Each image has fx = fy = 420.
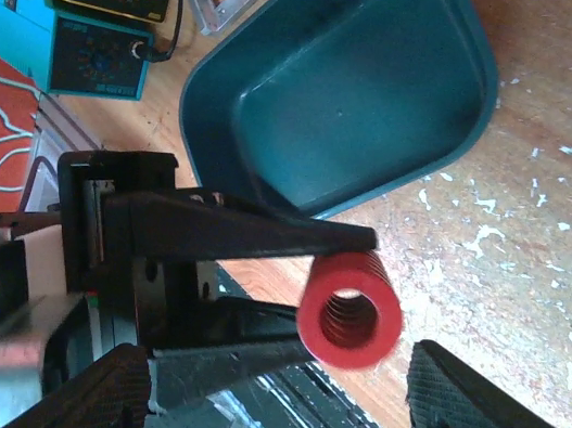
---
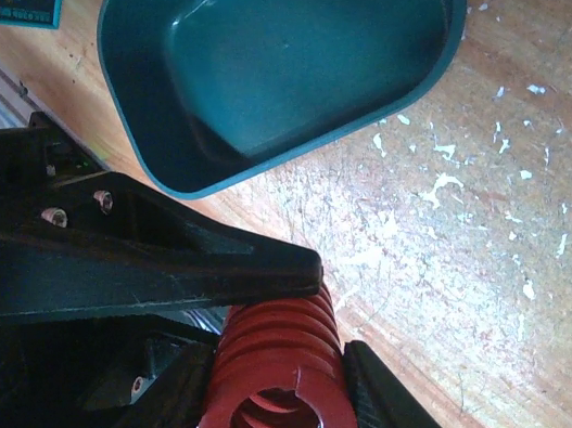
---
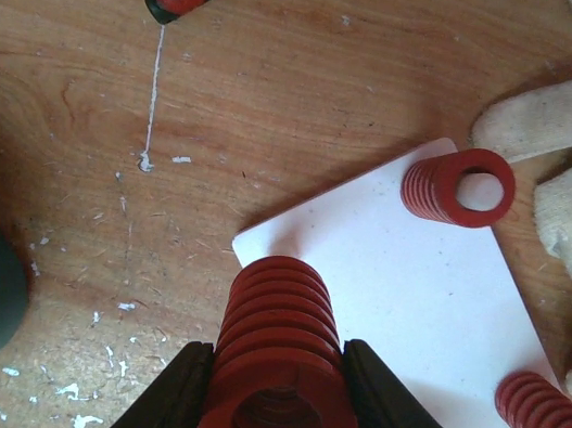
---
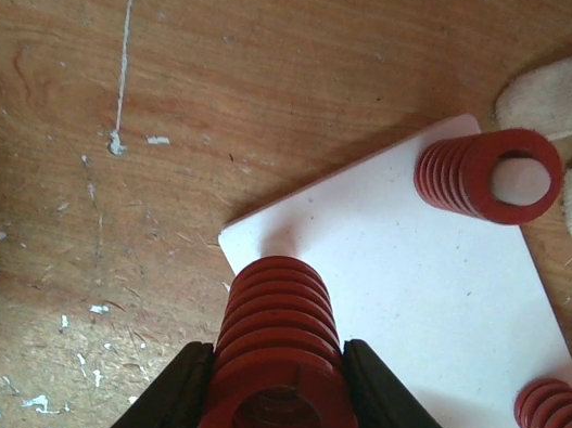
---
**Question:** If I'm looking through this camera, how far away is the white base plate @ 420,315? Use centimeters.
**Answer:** 18.8

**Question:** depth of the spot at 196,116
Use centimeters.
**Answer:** 18.7

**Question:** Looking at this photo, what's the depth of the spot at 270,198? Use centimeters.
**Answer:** 19.3

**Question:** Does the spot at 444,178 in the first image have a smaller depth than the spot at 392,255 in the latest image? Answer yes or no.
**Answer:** No

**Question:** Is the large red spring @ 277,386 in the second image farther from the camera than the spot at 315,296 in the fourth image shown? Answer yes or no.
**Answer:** No

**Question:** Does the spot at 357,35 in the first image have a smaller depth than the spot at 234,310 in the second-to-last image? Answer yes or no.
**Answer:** No

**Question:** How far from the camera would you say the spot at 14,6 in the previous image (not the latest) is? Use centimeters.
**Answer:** 21.3

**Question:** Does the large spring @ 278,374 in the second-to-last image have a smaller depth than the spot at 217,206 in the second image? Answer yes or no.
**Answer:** Yes

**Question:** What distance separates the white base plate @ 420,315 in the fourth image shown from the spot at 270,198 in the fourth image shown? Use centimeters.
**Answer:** 8.5

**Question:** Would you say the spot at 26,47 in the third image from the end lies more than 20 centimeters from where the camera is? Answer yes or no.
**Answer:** Yes

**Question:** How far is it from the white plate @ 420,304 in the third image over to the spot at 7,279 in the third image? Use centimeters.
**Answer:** 20.3

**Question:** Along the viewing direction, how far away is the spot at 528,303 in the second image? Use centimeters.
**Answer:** 27.3

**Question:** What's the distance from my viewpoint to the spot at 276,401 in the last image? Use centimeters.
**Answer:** 8.8

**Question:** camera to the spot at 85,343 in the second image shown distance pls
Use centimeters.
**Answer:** 13.1

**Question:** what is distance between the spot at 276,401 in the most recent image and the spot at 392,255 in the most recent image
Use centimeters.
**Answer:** 10.9

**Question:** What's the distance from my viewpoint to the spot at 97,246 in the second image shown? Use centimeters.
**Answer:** 8.5

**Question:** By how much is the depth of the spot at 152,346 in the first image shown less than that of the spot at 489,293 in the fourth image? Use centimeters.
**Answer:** 5.1

